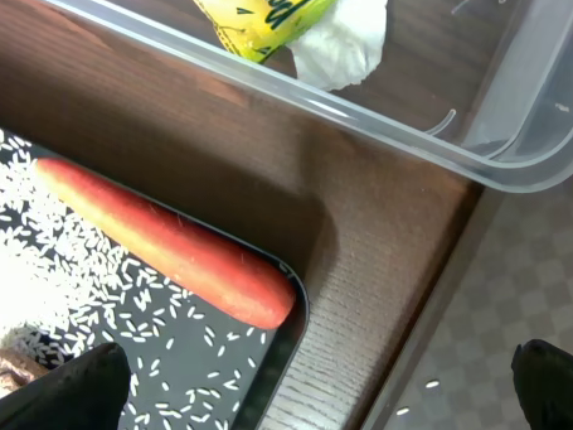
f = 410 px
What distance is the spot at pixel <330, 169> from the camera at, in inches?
8.1
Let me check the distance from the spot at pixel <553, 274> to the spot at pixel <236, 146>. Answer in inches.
6.7
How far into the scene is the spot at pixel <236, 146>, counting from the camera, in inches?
8.2
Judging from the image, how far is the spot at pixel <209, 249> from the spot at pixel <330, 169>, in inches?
2.8
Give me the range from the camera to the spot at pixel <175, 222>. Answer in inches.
7.6
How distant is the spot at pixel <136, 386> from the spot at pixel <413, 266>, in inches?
6.3
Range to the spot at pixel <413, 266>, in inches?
8.0
